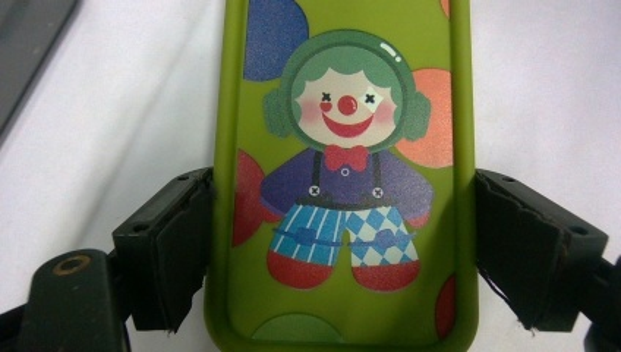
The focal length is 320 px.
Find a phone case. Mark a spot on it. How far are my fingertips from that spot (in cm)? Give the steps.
Where the fingertips would meet: at (339, 194), depth: about 11.2 cm
Phone case: at (341, 275), depth: about 7.9 cm
Ahead = object depth - fingertip depth = 7.9 - 11.2 = -3.3 cm
Right of the fingertips: about -0.2 cm
Down from the fingertips: about 1.8 cm
Distance = sqrt(ahead^2 + right^2 + down^2) = sqrt((-3.3)^2 + (-0.2)^2 + 1.8^2) = 3.8 cm
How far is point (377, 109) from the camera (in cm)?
8.4
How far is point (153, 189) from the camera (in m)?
0.10
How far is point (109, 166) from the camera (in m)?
0.10
